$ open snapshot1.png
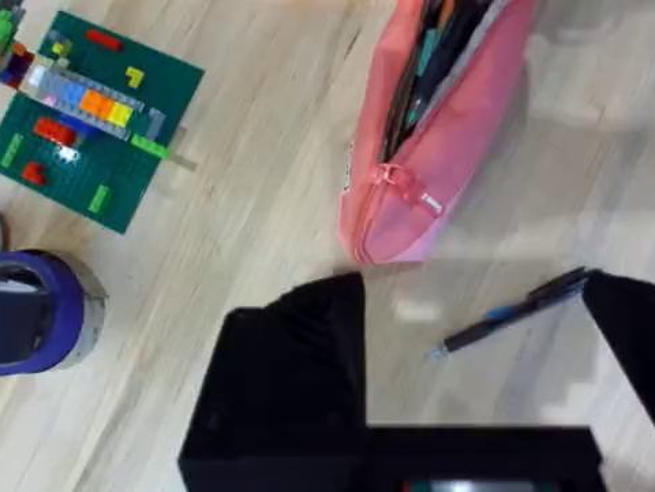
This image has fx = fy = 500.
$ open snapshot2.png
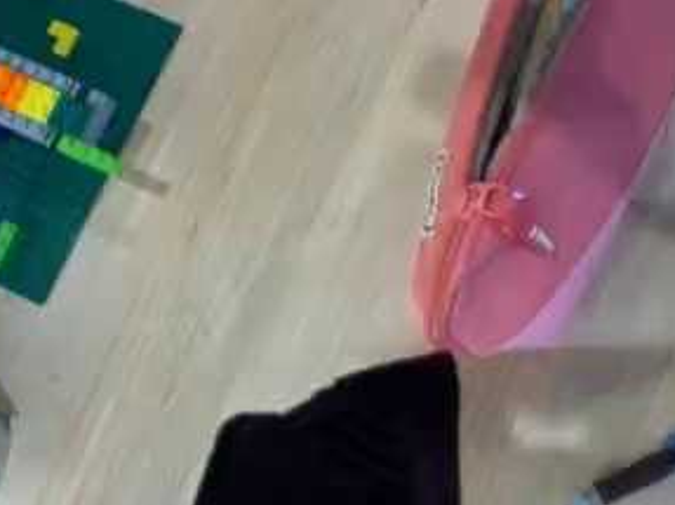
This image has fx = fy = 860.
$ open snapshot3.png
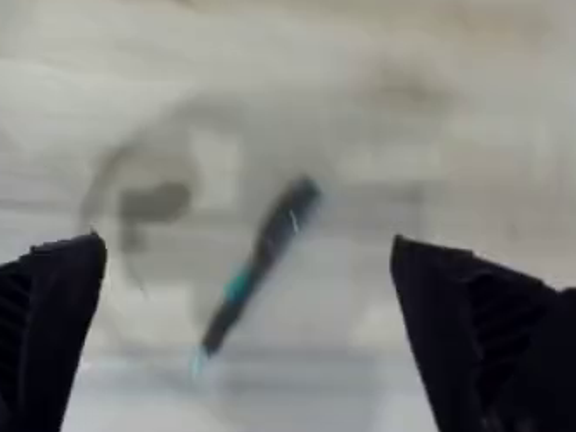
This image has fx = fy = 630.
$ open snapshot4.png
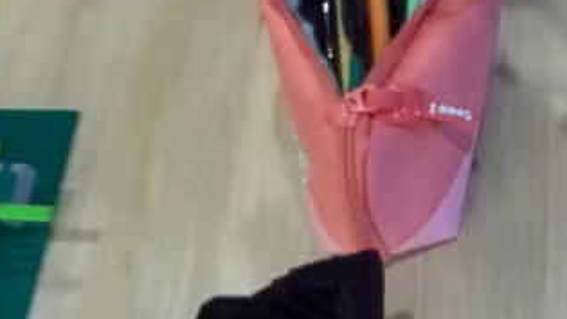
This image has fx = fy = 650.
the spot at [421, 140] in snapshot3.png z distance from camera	42.2 cm
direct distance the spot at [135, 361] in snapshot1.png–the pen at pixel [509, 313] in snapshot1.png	30.9 cm
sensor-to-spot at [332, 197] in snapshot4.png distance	31.4 cm
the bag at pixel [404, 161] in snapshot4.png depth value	30.3 cm
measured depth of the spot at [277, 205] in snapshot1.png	42.2 cm
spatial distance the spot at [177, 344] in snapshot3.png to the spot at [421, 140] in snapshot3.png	20.7 cm
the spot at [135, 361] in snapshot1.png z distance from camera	43.0 cm
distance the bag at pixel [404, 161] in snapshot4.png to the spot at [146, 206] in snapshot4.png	17.6 cm
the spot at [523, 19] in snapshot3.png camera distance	43.0 cm
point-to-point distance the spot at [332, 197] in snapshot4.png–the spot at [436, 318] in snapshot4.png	8.8 cm
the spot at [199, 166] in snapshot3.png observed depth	39.5 cm
